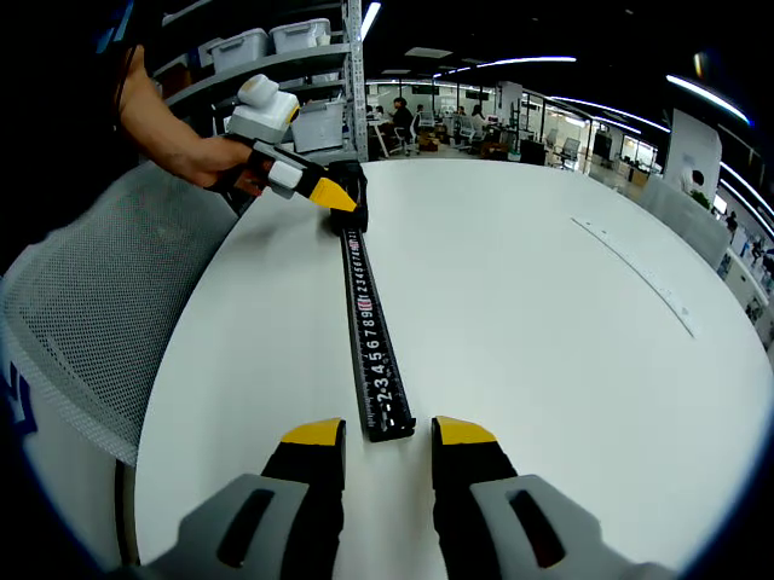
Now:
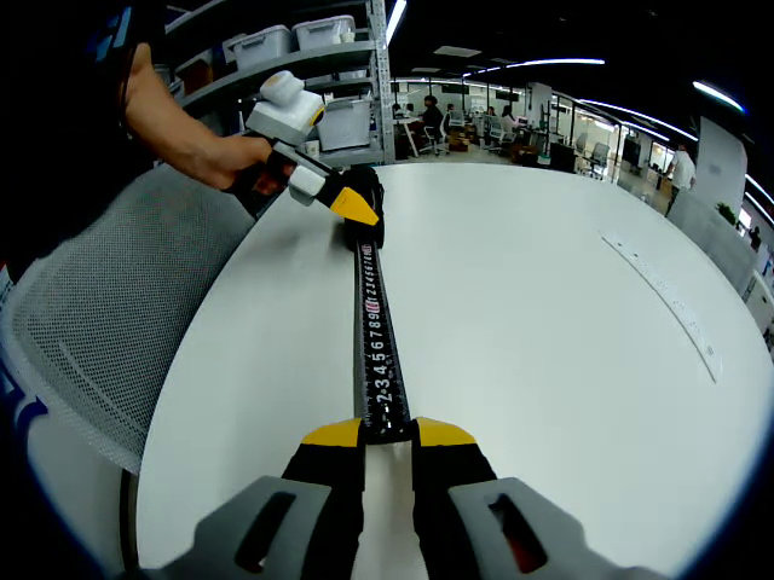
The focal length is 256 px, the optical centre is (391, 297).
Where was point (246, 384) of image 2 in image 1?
[244, 366]
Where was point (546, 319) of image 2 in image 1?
[527, 290]
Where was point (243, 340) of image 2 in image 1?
[237, 325]
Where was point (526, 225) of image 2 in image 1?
[501, 212]
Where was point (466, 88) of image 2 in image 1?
[436, 89]
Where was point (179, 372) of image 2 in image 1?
[172, 364]
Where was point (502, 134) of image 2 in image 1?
[472, 133]
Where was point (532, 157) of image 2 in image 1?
[502, 154]
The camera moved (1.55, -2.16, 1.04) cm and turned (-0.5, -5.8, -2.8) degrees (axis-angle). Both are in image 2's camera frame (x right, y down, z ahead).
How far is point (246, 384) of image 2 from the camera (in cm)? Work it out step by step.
Match in image 1: (244, 366)
Lens distortion: too large to triangulate
Depth ≈ 16.6 cm
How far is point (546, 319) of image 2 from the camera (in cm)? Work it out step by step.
Match in image 1: (527, 290)
Lens distortion: too large to triangulate
Depth ≈ 19.6 cm
